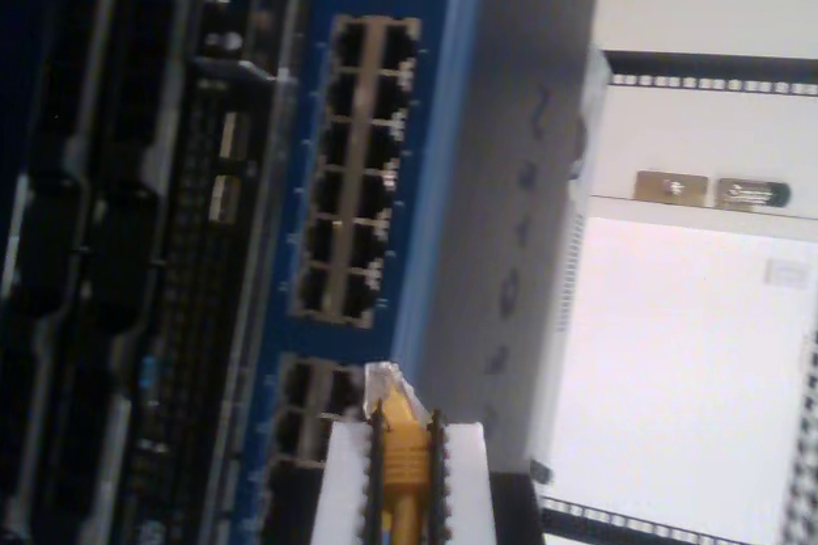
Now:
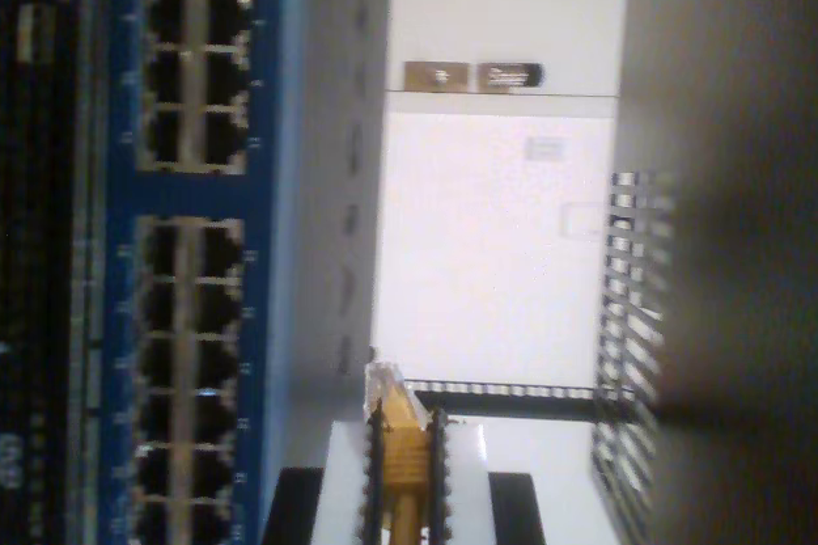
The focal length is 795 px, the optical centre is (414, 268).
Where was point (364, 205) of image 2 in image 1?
[519, 342]
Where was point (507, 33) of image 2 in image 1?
[753, 150]
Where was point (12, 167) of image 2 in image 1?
[193, 302]
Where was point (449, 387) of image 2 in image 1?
[631, 523]
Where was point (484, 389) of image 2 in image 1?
[669, 533]
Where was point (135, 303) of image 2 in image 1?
[271, 425]
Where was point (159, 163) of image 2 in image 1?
[305, 310]
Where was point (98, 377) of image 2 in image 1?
[234, 485]
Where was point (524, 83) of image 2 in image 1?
[767, 202]
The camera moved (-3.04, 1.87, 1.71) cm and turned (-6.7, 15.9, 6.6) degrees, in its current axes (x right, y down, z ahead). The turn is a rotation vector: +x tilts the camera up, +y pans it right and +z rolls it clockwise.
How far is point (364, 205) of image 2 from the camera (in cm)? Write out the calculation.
Match in image 1: (519, 342)
Lens distortion: small
Without the rotation = (519, 342) rotated by (6.7, -15.9, -6.6) degrees = (300, 249)
Shift in x = 300 - 364 = -64 px
Pixels from centre = 300 - 414 = -114 px
Depth = (focal length · move right - pixels from centre · move ahead) / shift = (795 · (-3.04) - (-114) · 1.71) / (-64) = (-2416.8 - (-194.94)) / (-64) = -2221.86 / (-64) = 34.7 cm
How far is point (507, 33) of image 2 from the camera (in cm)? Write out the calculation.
Match in image 1: (753, 150)
Lens distortion: small
Without the rotation = (753, 150) rotated by (6.7, -15.9, -6.6) degrees = (500, 40)
Shift in x = 500 - 507 = -7 px, too small to triangulate
Depth ≈ 292.4 cm
